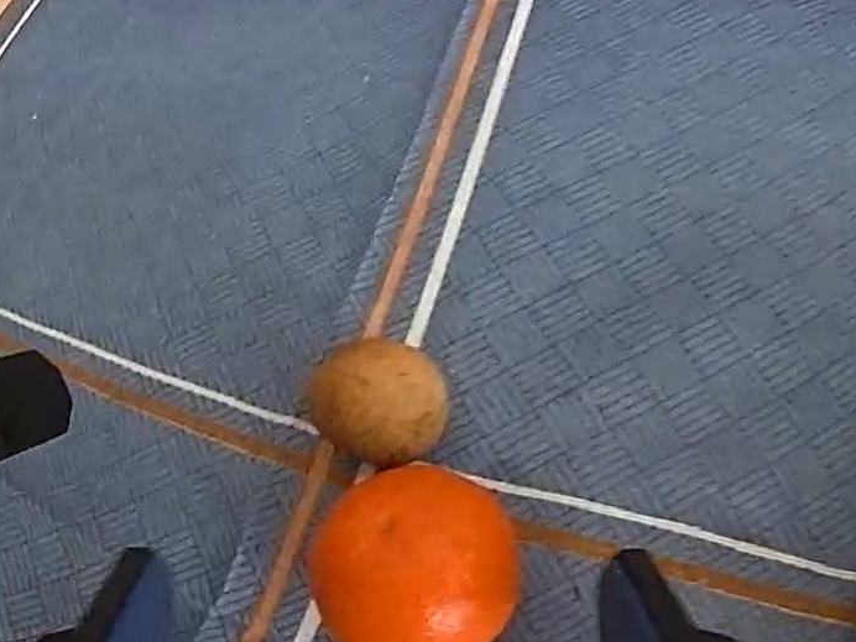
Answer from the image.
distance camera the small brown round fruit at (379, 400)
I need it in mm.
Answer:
137 mm
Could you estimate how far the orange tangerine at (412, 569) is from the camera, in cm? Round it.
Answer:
12 cm
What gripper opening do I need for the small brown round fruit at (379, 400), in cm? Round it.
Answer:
3 cm
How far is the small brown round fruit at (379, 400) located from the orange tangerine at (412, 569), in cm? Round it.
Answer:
3 cm
